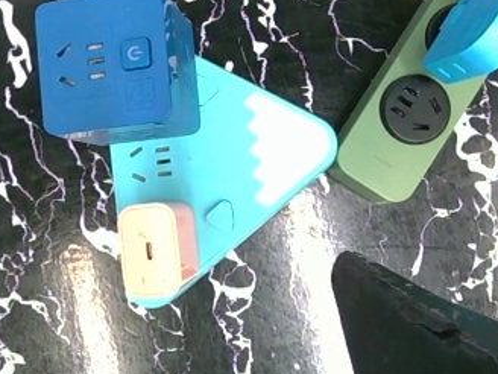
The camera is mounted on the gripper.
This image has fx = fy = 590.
Input: Coming at the green power strip from the side nearest the gripper: is that from the left or right in the image?
Output: left
Input: From the camera's perspective, if the gripper moves sideways to knock the green power strip aside, is the gripper side farthest from the green power strip its right or left?
Output: left
